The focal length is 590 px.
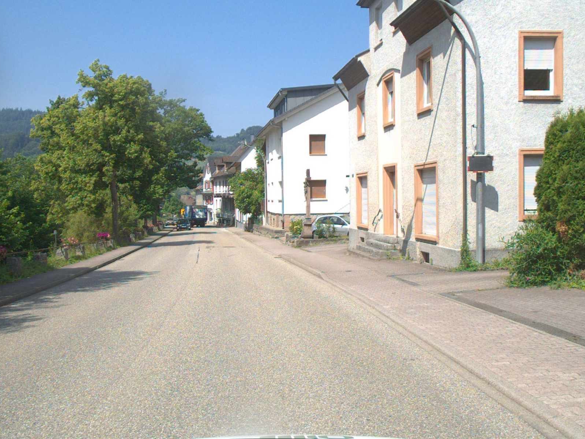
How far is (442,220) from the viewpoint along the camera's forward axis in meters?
16.8

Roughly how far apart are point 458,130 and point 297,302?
7.30 m

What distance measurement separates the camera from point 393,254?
19.9 meters

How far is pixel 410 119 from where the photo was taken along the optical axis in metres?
19.2

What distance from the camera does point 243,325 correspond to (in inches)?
337

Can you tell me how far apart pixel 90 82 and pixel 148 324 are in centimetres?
2827

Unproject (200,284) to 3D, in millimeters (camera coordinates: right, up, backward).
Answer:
(-2178, -1479, -14006)

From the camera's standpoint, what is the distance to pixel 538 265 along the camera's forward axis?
1174cm

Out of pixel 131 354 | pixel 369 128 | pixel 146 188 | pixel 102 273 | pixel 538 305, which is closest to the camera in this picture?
pixel 131 354

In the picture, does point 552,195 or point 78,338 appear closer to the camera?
point 78,338

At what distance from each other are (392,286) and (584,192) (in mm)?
4145

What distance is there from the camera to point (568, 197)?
11.1 m

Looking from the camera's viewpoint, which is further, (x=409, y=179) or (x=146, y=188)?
(x=146, y=188)

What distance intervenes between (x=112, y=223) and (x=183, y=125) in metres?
39.2

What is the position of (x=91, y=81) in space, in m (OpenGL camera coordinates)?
(-11.70, 7.66, -33.91)

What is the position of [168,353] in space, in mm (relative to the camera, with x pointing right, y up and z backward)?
(-1448, -1487, -6868)

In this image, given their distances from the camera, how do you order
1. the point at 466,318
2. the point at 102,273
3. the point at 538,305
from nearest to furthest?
the point at 466,318 < the point at 538,305 < the point at 102,273

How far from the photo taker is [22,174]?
5373 centimetres

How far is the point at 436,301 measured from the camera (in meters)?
10.5

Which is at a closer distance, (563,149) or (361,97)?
(563,149)

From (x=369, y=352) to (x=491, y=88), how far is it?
1095cm

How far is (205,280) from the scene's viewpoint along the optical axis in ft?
48.9

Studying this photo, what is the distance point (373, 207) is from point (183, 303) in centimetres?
1380
